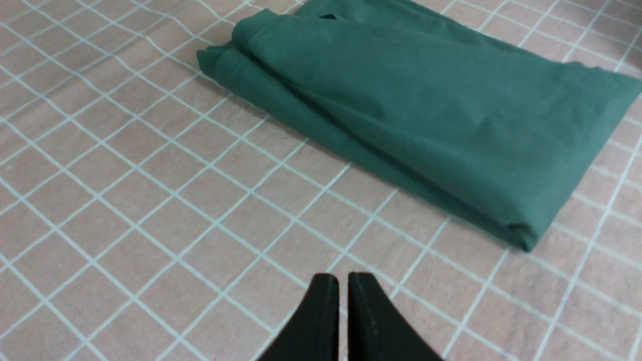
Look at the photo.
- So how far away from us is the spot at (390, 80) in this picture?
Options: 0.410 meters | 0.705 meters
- 0.410 meters
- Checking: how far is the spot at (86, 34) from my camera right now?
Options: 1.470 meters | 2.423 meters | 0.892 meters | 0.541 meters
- 0.541 meters
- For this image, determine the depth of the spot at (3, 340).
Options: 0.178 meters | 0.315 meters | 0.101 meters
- 0.315 meters
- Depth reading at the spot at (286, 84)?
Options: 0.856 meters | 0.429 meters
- 0.429 meters
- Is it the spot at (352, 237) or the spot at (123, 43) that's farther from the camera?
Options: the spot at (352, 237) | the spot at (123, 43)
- the spot at (123, 43)
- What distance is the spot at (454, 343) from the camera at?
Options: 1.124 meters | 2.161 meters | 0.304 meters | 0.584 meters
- 0.304 meters
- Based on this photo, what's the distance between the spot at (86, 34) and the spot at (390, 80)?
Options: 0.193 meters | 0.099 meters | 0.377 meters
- 0.377 meters
